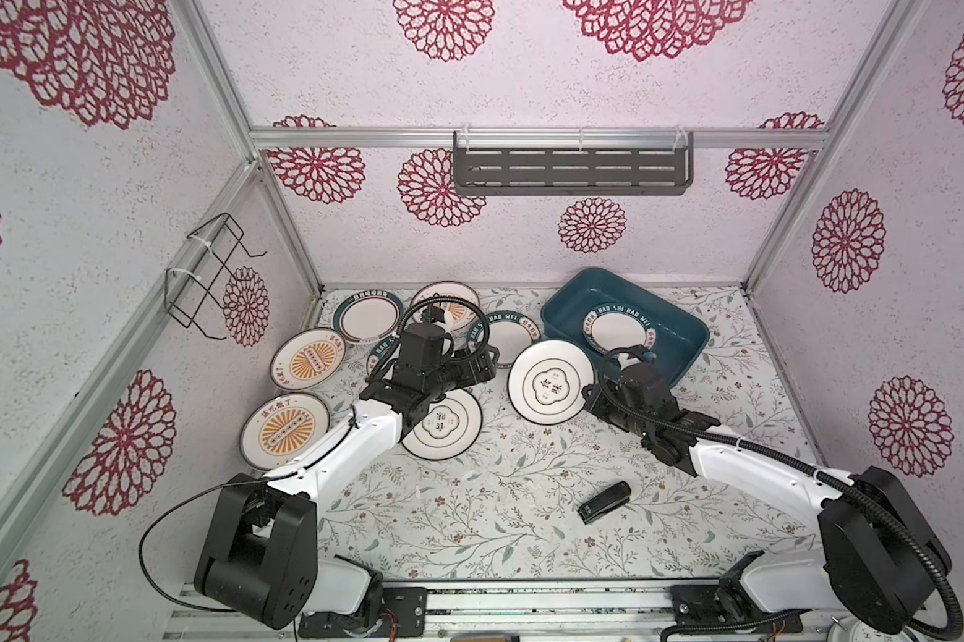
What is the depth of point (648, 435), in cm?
66.9
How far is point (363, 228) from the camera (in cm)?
114.5
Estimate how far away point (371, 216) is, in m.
1.12
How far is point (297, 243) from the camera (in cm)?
114.5
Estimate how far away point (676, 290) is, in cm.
124.6
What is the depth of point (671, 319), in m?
1.12
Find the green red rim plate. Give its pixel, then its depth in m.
(363, 317), 1.170 m
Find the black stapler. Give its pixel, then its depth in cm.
(622, 490), 84.9 cm
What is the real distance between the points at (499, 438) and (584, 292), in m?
0.46
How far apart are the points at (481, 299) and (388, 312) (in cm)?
24.3
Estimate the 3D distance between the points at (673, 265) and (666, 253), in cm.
5.4
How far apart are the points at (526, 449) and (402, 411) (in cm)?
40.6
